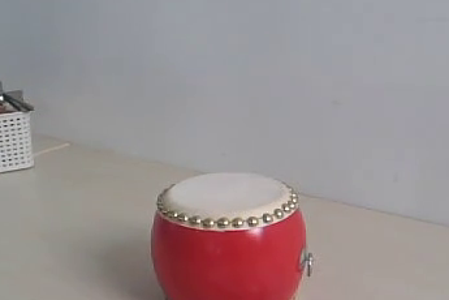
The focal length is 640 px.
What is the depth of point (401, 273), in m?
0.63
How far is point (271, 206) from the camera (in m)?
0.53
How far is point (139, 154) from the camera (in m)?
1.05
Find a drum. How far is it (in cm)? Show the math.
Position in the image: (231, 256)
Endpoints: (154, 261), (304, 236)
Size in the image = √((304 − 154)² + (261 − 236)²) = 152 px
True size ≈ 13.1 cm
Distance from the camera = focal length × true size / size in the image = 640 × 13.1 / 152 = 55.2 cm
